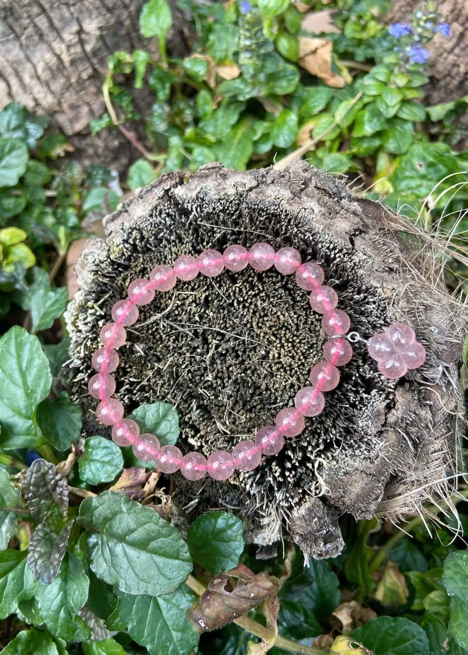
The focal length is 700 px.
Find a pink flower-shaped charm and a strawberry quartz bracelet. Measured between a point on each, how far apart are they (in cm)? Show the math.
Pink flower-shaped charm: pixel (396, 350), depth: about 17.0 cm
Strawberry quartz bracelet: pixel (284, 415), depth: about 17.8 cm
Gap in the image plane: about 3.1 cm
Depth gap = 17.8 - 17.0 = 0.8 cm
Distance = sqrt(gap in the image plane^2 + depth gap^2) = sqrt(3.1^2 + 0.8^2) = 3.2 cm
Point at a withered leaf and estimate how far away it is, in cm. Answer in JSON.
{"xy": [231, 598], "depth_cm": 16.7}
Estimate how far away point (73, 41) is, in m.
0.24
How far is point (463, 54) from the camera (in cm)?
23.7
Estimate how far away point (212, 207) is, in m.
0.18
